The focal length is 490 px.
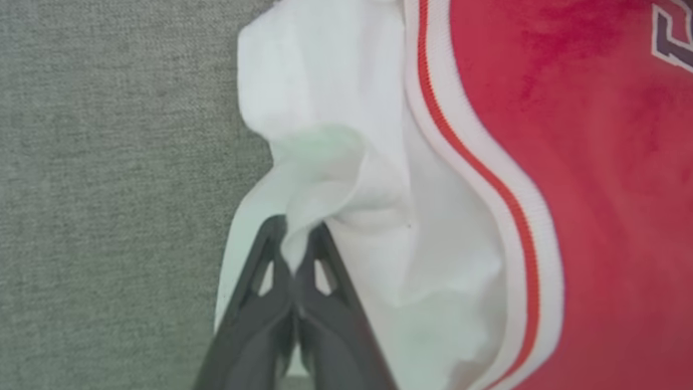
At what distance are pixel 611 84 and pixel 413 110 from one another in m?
0.07

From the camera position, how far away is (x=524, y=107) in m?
0.14

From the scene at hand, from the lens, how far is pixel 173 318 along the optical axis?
0.13m

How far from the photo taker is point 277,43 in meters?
0.12

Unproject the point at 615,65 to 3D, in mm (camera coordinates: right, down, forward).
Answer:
(82, -40, 153)

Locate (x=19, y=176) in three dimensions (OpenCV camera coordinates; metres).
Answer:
(-0.086, -0.005, 0.123)

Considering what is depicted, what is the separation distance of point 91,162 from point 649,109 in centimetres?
16.3

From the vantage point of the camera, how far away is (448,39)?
0.435 ft

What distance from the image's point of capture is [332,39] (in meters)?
0.12

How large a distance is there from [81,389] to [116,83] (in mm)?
82

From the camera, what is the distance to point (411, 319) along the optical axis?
0.12 metres

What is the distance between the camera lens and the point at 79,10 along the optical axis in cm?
12.7

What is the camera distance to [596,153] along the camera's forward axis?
0.466 feet

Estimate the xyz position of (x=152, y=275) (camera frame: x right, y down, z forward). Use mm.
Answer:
(-52, 22, 132)

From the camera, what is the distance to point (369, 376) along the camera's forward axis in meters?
0.07

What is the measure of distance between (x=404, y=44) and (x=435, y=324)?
0.232 feet

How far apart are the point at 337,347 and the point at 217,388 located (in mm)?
17

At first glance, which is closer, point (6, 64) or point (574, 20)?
point (6, 64)

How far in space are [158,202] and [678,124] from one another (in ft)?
0.51

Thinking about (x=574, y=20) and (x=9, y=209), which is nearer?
(x=9, y=209)
